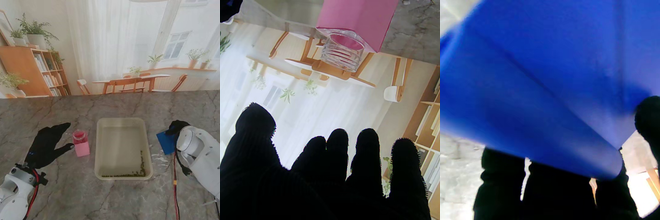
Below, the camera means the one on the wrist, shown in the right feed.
depth from camera for pixel column 636, row 137
Answer in inches. Number only.
7.4
how far away is pixel column 453, row 15 from the camera in this shot
Answer in inches. Number only.
2.7
Tell me how far into the scene pixel column 463, row 155 sits, measured from the camera. Answer in inches. Number only.
6.3
Estimate how far from the lens pixel column 631, row 178 is. Answer in inches. Number only.
13.7
What distance is pixel column 468, row 189 from the camera at? Answer in inches. Number only.
9.2
How far is pixel column 627, row 163 from me, looking through this camera? Answer in inches. Number only.
10.5
